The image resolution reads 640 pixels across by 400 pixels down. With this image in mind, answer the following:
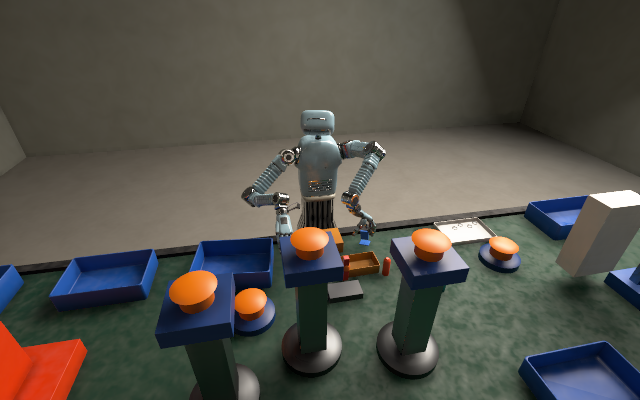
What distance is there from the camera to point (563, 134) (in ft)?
17.813

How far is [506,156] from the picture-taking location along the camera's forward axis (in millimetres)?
4963

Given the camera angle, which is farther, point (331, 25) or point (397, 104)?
point (397, 104)

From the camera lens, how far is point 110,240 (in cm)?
325.4

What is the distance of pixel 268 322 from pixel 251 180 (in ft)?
10.190

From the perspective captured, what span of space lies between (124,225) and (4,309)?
2.092 metres

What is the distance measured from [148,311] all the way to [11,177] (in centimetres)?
450.5

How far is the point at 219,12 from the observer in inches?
175.72

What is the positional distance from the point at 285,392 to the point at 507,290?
44.60 inches

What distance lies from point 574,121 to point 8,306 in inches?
268.93

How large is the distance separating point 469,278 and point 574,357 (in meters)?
0.496

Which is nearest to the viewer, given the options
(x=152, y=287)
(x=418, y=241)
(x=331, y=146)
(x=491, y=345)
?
(x=418, y=241)

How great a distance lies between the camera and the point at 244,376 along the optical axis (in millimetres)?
1174

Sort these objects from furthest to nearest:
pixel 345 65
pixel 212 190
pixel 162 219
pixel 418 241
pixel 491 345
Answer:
pixel 345 65 > pixel 212 190 > pixel 162 219 > pixel 491 345 > pixel 418 241

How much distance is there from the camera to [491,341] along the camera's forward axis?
134.9 centimetres

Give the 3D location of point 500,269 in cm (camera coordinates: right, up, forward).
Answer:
(91.9, -35.4, 167.4)

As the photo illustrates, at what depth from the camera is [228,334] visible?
0.845 metres

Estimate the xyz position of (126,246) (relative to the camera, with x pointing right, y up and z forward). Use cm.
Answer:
(-186.9, -44.9, 317.5)

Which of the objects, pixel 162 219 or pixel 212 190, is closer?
pixel 162 219

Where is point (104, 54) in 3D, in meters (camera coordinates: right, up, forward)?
(-2.923, 1.974, 4.459)

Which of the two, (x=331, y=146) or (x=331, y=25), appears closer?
(x=331, y=146)

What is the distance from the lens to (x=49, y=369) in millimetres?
1165

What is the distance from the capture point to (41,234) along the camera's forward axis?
333.5cm
